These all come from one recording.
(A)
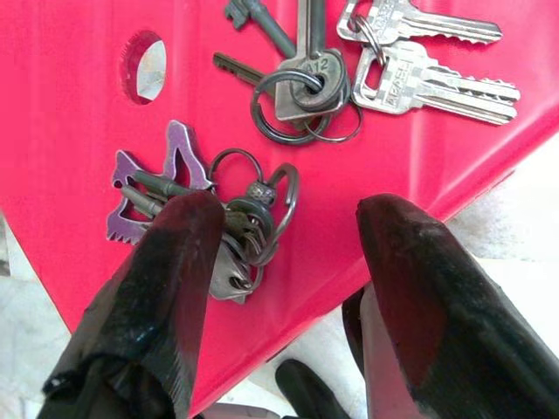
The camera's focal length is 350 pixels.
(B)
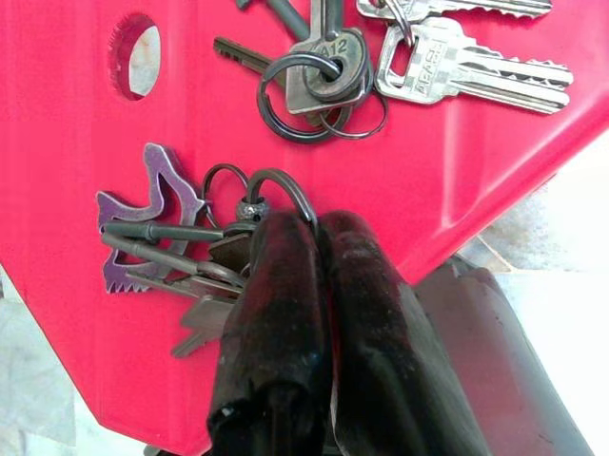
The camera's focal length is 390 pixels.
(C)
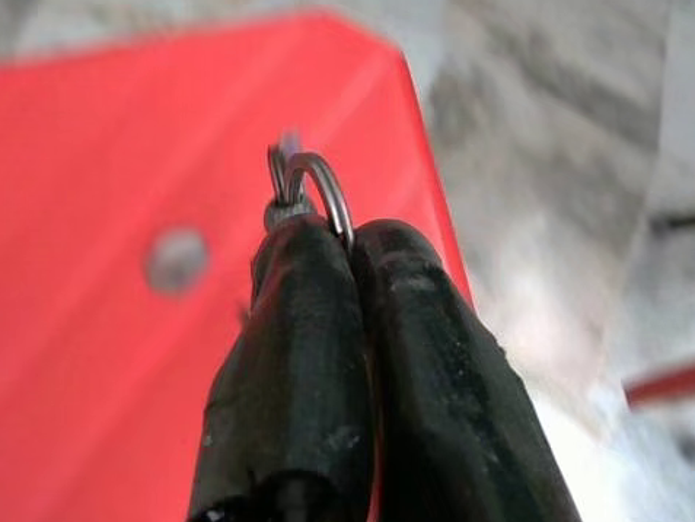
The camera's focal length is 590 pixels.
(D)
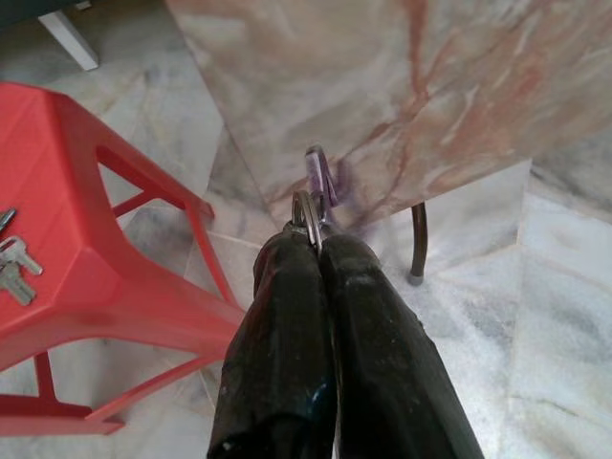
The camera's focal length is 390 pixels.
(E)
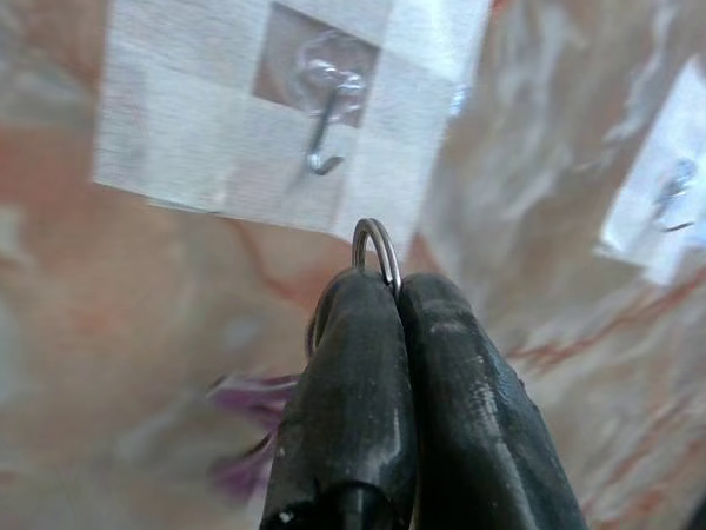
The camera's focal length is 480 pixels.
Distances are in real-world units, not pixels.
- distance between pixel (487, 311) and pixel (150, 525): 14.7 cm.
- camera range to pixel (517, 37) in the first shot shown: 9.4 cm.
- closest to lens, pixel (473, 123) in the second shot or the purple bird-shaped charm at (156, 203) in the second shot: Pixel (473, 123) in the second shot.
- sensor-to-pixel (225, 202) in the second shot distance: 12.6 cm.
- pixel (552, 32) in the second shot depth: 8.6 cm.
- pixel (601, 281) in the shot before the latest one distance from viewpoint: 68.7 cm.
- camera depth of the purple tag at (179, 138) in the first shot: 13.5 cm.
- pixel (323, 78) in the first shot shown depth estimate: 10.2 cm.
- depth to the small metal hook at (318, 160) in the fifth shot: 13.2 cm.
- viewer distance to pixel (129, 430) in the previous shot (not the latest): 70.0 cm.
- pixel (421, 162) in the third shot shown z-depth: 28.9 cm.
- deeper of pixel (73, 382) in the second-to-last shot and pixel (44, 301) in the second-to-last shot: Pixel (73, 382) in the second-to-last shot.
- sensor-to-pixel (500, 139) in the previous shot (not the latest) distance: 41.2 cm.
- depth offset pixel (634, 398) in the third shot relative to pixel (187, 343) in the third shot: 19.5 cm.
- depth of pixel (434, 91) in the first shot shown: 10.1 cm.
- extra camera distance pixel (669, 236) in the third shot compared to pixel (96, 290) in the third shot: 52.3 cm.
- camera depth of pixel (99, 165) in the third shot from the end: 27.8 cm.
